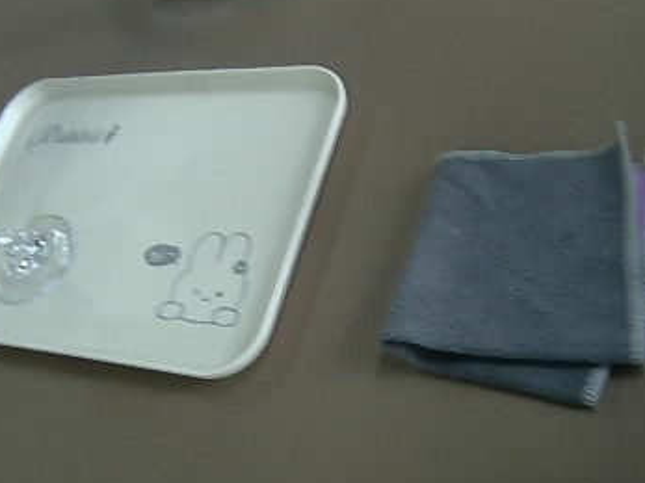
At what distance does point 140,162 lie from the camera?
0.613m

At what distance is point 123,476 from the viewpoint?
0.479m

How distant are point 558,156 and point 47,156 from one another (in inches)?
15.38

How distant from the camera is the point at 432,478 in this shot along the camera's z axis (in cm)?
40.4

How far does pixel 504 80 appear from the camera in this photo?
514 millimetres

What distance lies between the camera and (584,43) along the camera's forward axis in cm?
50.4

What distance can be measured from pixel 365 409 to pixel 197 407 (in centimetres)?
10.3

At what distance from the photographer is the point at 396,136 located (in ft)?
1.729

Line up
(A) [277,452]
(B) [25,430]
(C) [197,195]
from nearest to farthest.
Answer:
(A) [277,452]
(B) [25,430]
(C) [197,195]

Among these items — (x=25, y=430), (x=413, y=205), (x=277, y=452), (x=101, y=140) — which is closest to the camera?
(x=277, y=452)

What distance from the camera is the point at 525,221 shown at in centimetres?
44.6

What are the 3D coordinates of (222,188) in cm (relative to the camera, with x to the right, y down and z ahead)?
(-6.5, -3.4, 56.5)

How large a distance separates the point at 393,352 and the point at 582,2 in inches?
9.60

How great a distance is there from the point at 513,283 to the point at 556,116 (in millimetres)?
112

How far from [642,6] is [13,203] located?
45.3 centimetres

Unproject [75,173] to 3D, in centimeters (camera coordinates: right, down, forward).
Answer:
(-18.1, -4.9, 63.7)

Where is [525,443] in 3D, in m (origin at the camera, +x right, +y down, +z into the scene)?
(0.095, 0.094, 0.395)

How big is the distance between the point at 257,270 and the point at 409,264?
4.11 inches

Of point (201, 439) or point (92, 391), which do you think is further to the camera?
point (92, 391)

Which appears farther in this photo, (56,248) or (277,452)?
(56,248)

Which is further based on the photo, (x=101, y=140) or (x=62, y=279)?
(x=101, y=140)

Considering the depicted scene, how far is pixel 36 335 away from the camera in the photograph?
22.25 inches

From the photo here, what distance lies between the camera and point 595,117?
47.4 cm
